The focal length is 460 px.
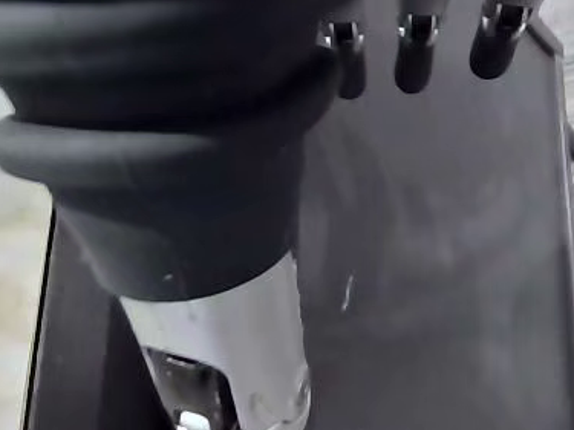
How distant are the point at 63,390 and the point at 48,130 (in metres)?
0.068

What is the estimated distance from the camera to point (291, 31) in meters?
0.057

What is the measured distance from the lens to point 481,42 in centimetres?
13.8

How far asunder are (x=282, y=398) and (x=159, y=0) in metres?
0.069

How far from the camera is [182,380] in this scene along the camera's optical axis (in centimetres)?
7.9

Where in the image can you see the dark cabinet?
(450, 299)

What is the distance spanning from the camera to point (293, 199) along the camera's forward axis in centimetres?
7.2

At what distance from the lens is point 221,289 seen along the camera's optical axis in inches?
2.84

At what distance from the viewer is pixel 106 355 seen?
0.109 meters

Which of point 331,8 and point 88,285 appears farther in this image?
point 88,285

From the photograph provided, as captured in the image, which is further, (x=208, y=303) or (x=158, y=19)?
(x=208, y=303)

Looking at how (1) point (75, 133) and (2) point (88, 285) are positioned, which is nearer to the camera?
(1) point (75, 133)

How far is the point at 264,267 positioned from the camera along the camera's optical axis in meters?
0.073

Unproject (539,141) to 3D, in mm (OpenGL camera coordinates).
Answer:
(186, 54, -319)

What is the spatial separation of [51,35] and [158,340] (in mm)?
46

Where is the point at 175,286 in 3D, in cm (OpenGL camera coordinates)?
(-1.6, -1.0, -7.0)

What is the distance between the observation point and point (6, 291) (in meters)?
0.098
